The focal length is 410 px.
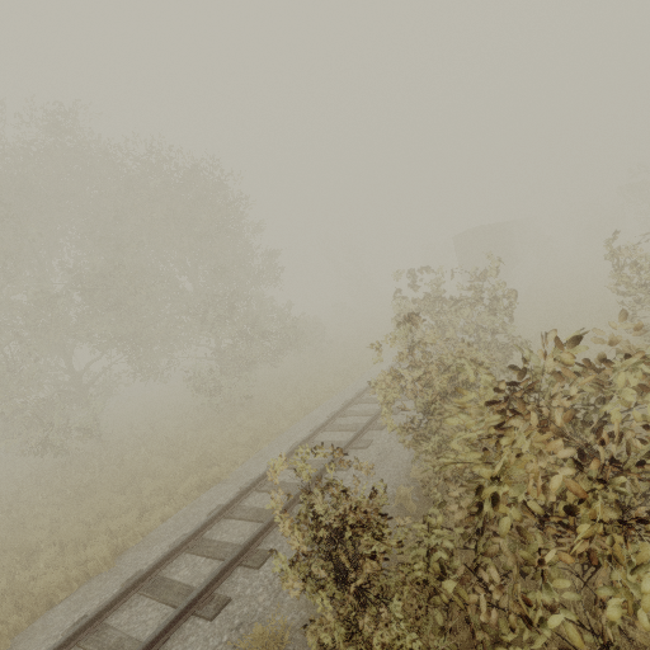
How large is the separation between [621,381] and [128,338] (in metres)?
19.3

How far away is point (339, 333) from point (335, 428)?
2159 centimetres

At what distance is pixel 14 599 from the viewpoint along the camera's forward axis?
8317 millimetres

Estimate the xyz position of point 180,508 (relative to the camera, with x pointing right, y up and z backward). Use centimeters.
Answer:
(-397, -508, -1103)

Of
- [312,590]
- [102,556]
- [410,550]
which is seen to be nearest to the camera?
[312,590]

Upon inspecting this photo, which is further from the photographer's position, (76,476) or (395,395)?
(76,476)

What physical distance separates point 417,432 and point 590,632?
3.35 meters

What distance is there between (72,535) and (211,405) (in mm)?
7324

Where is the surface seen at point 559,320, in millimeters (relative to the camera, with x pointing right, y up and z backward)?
(10565, 162, -18440)

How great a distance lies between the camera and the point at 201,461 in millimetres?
13119

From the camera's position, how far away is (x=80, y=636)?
6118 millimetres

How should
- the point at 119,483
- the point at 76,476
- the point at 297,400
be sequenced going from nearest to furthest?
1. the point at 119,483
2. the point at 76,476
3. the point at 297,400

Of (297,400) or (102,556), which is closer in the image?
(102,556)

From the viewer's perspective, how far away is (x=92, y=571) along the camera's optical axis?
27.0ft

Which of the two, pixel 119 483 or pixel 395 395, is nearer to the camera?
pixel 395 395

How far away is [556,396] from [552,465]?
82 centimetres

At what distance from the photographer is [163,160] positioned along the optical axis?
1661cm

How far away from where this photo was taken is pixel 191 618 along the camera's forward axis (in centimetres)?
598

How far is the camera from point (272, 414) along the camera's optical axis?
1662 cm

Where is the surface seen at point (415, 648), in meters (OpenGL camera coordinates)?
(0.81, -2.88, -3.55)

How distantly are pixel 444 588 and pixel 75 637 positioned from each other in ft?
19.0

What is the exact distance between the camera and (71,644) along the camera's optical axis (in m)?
6.01

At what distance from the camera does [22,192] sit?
15.7 metres
